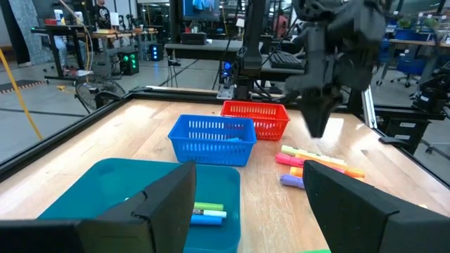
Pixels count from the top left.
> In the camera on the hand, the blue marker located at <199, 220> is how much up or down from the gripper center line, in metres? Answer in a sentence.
Moving 0.153 m down aligns it.
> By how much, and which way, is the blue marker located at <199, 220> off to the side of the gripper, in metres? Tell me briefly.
Best guess: 0.046 m to the left.
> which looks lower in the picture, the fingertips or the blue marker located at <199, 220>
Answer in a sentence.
The blue marker located at <199, 220> is lower in the picture.
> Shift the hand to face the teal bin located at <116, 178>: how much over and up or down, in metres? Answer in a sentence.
Move 0.164 m to the left and 0.116 m down to align with the teal bin located at <116, 178>.
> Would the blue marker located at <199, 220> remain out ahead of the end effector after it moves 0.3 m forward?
no
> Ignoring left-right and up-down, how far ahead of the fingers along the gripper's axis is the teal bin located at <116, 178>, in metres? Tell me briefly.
Looks like 0.174 m.
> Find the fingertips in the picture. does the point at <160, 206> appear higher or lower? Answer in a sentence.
In the picture, the point at <160, 206> appears lower than the fingertips.
